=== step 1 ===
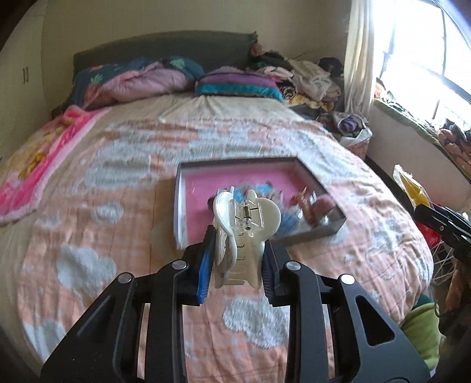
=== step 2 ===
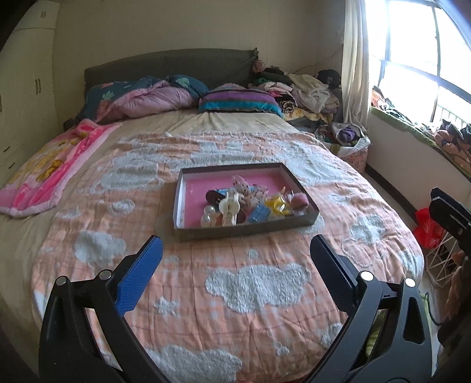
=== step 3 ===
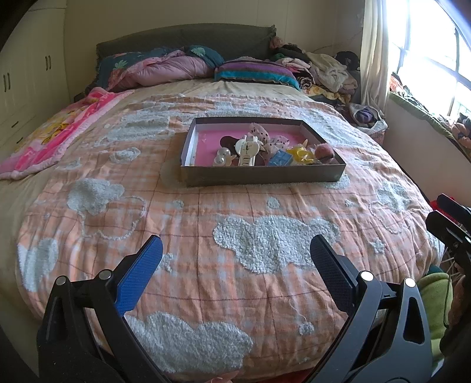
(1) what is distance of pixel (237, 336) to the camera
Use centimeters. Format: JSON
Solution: {"result_cm": 14.3}
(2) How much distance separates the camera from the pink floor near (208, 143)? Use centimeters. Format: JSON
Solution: {"result_cm": 40.2}
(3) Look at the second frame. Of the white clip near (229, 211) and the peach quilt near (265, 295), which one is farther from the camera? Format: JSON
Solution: {"result": "white clip"}
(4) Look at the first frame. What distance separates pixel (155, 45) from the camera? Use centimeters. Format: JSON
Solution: {"result_cm": 134.7}
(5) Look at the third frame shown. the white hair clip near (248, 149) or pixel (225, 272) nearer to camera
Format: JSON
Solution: {"result": "pixel (225, 272)"}
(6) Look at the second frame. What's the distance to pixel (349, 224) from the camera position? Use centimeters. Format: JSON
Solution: {"result_cm": 37.8}
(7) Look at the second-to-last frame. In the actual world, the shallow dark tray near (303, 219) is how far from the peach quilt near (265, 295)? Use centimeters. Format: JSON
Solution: {"result_cm": 17.8}
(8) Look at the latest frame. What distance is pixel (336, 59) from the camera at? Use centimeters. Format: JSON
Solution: {"result_cm": 145.2}
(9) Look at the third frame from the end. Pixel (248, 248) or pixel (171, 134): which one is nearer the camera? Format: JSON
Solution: {"result": "pixel (248, 248)"}
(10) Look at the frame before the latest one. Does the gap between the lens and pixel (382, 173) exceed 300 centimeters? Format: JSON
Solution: {"result": false}
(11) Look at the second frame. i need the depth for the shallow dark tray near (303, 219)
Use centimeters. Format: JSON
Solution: {"result_cm": 36.1}
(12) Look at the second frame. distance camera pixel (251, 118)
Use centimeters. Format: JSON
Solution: {"result_cm": 112.0}
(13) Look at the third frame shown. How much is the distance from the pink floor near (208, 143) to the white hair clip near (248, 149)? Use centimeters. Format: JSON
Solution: {"result_cm": 13.8}
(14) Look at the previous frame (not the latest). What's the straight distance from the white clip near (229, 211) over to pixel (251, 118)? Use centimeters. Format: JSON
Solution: {"result_cm": 92.7}
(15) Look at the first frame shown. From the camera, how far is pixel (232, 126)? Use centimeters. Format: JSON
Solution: {"result_cm": 67.7}
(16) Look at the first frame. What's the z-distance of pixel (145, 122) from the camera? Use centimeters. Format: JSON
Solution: {"result_cm": 62.9}
